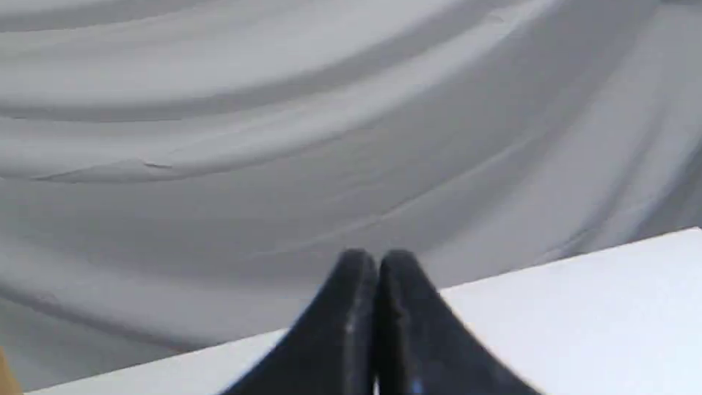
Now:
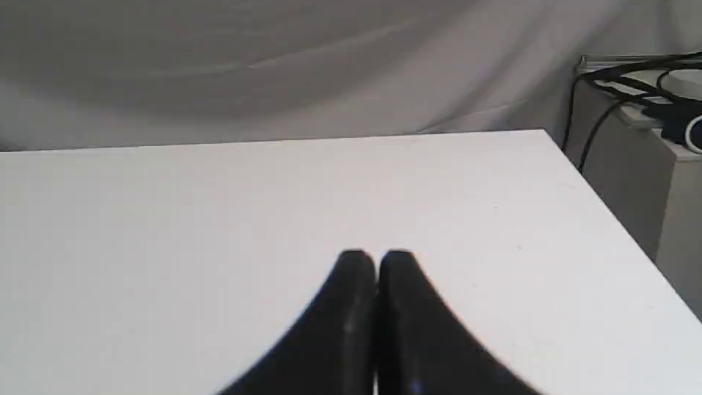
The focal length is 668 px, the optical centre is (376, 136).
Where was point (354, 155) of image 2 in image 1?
[501, 295]
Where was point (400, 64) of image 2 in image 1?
[528, 182]
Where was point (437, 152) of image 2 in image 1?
[586, 275]
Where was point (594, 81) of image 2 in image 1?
out of view
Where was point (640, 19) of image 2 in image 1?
out of view
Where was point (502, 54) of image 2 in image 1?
[632, 148]
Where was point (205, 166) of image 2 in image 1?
hidden
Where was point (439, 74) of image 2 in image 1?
[571, 182]
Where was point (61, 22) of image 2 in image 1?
[212, 215]
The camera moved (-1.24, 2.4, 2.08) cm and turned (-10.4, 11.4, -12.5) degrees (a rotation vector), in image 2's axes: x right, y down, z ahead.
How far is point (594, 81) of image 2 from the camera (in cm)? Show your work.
Match in image 1: out of view, so can't triangulate
Depth ≈ 139.7 cm
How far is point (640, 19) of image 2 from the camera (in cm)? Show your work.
Match in image 1: out of view, so can't triangulate
Depth ≈ 142.0 cm
